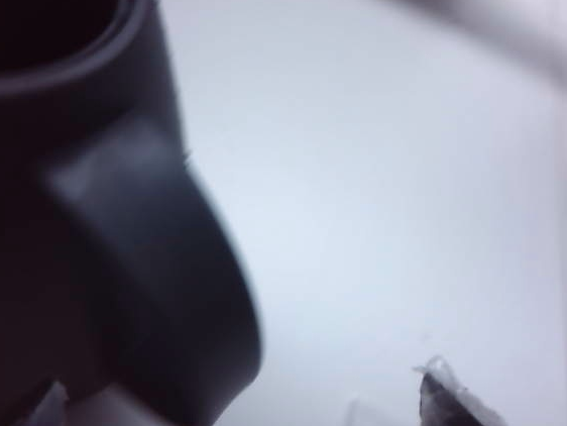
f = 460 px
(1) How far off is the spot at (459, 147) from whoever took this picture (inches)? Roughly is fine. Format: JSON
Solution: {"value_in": 14}
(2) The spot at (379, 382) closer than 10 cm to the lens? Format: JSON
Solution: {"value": false}
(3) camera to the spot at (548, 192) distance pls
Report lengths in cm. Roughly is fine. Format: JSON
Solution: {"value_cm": 37}
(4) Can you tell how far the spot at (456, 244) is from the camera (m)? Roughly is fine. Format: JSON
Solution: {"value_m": 0.32}
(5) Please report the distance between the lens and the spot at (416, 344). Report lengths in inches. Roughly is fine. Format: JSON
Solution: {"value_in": 11}
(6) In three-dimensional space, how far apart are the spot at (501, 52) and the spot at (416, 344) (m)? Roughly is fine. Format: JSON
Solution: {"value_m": 0.33}
